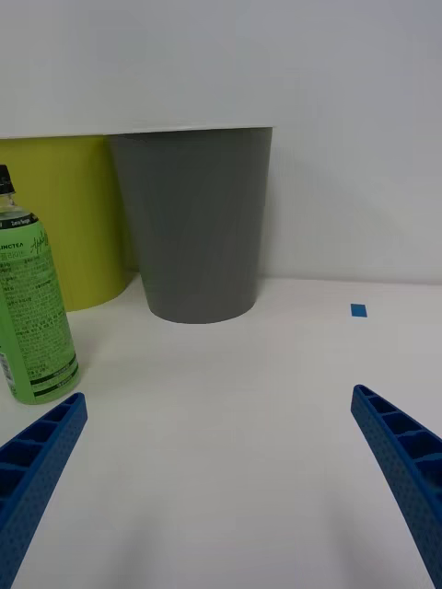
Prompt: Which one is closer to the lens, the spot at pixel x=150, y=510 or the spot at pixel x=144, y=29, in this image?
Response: The spot at pixel x=150, y=510 is nearer.

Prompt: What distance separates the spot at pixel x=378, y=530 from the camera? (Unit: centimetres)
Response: I'd estimate 22 centimetres.

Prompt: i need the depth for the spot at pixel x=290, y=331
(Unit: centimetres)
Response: Estimated at 44 centimetres.

